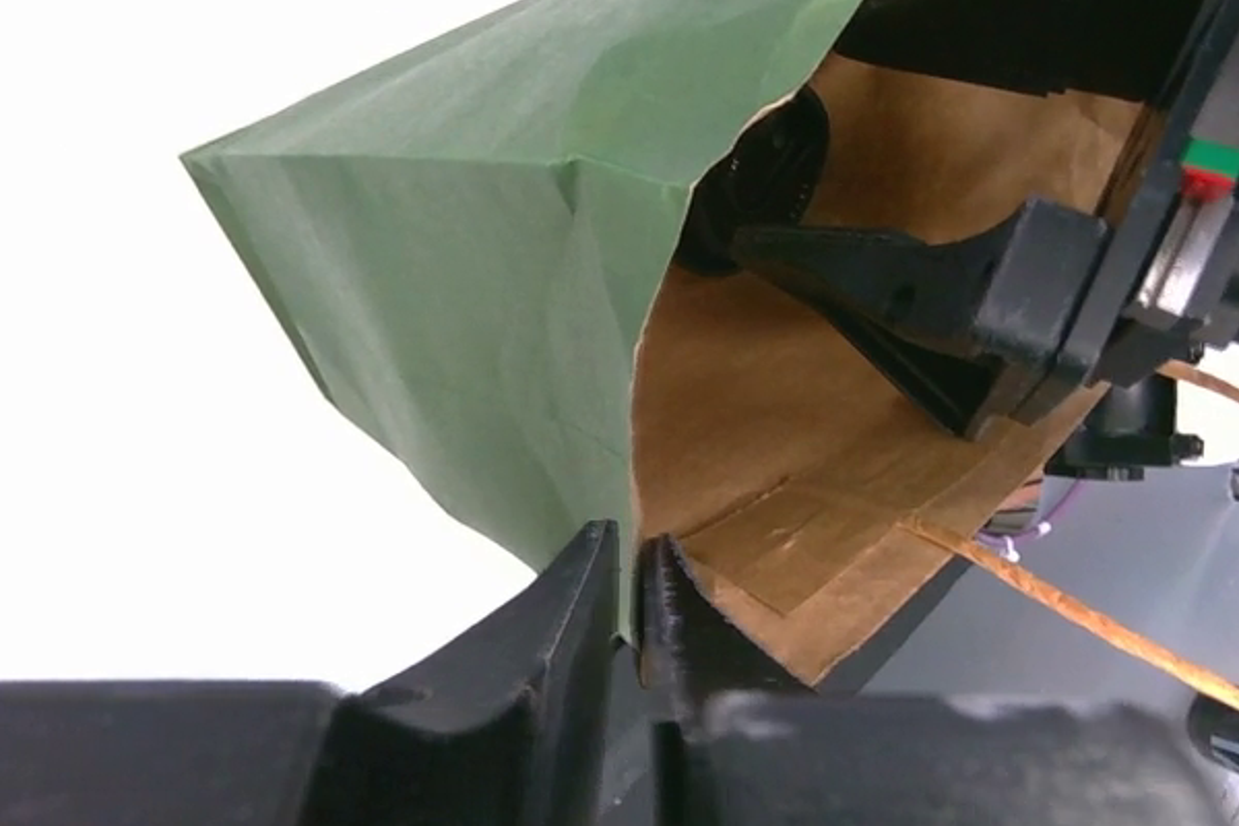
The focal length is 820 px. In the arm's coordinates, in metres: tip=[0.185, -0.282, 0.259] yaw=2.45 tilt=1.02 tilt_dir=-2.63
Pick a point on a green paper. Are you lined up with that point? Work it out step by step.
Green paper: at (451, 224)
Going straight down, the gripper lands at: (379, 502)
Offset right in the image ≈ -0.032 m (measured in the arm's xy plane; from this camera angle, the point appears right of the landing spot)
Offset up in the image ≈ 0.057 m
Image right, in the arm's axes = (cos(yaw), sin(yaw)) = (cos(2.45), sin(2.45)) = (-0.770, 0.638)
Image up, in the arm's axes = (-sin(yaw), cos(yaw)) = (-0.638, -0.770)
Move = offset right × image right + offset up × image up = -0.032 × (-0.770, 0.638) + 0.057 × (-0.638, -0.770) = (-0.012, -0.064) m
Target = tip + move = (0.185, -0.282) + (-0.012, -0.064) = (0.173, -0.346) m
Distance to move = √((-0.012)² + (-0.064)²) = 0.065 m
Lined up (within 0.02 m)? 0.065 ≥ 0.02, so no
